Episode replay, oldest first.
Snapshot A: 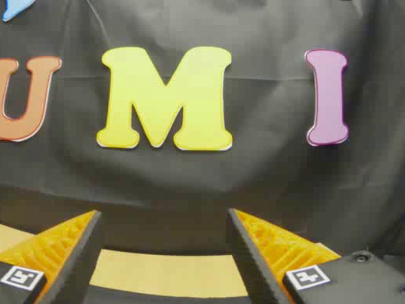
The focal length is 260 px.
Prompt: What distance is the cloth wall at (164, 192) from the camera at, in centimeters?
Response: That's 64.4 cm.

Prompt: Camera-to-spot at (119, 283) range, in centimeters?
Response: The camera is 48.6 cm from the spot at (119, 283).

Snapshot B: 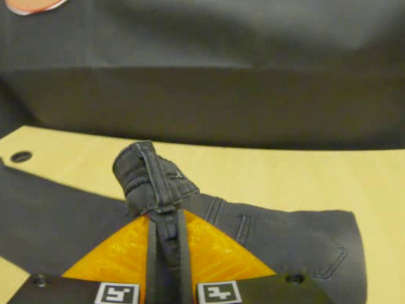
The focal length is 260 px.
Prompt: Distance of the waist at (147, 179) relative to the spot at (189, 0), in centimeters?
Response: Around 38.5 cm, point to point.

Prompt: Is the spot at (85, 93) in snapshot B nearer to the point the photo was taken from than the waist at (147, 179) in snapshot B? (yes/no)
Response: No

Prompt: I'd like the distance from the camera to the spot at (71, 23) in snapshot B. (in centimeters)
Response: The depth is 39.7 cm.

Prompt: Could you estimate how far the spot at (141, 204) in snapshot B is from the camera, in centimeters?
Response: Close to 14.9 cm.

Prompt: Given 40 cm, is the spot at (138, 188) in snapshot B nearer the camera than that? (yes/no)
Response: Yes

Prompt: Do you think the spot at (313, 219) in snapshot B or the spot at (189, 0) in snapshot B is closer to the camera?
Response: the spot at (313, 219) in snapshot B

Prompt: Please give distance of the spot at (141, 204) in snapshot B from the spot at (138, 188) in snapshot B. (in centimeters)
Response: It's about 1.4 cm.

